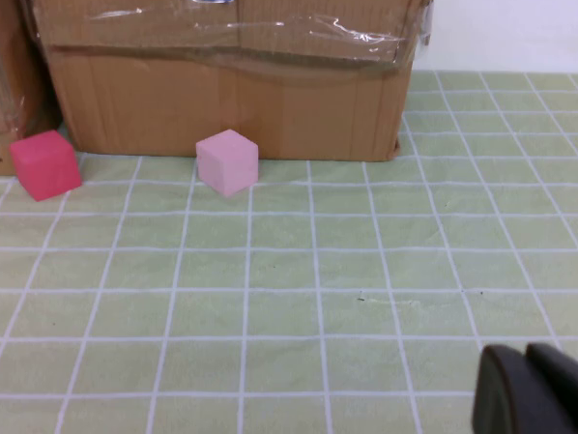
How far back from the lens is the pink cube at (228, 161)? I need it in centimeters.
64.2 cm.
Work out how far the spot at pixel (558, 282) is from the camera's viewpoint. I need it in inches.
22.6 in.
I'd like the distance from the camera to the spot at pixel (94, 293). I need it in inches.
21.4 in.
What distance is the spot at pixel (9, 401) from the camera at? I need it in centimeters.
45.1 cm.
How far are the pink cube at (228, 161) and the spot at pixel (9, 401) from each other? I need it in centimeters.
31.9 cm.
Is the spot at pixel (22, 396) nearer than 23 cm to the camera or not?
No.
